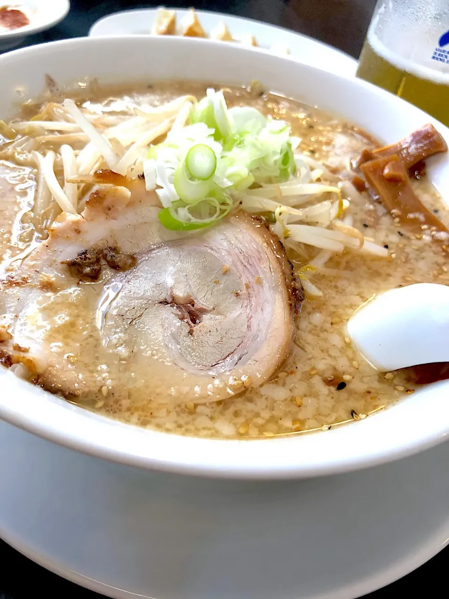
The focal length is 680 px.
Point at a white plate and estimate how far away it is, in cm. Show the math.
Position in the image: (237, 32)
Edges: (97, 21), (356, 62)
Size in the image = sqrt((356 - 97)**2 + (62 - 21)**2) = 262 px
True size ~ 21.5 cm
Distance = focal length * true size / size in the image = 680 * 21.5 / 262 = 55.8 cm
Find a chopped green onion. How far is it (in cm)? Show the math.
Position in the image: (177, 223)
Edges: (157, 215), (209, 226)
Size in the image = sqrt((209 - 157)**2 + (226 - 215)**2) = 53 px
True size ~ 2.5 cm
Distance = focal length * true size / size in the image = 680 * 2.5 / 53 = 32.1 cm
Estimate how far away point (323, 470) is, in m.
0.260
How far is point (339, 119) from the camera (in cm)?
43.1
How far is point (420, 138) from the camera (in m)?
0.396
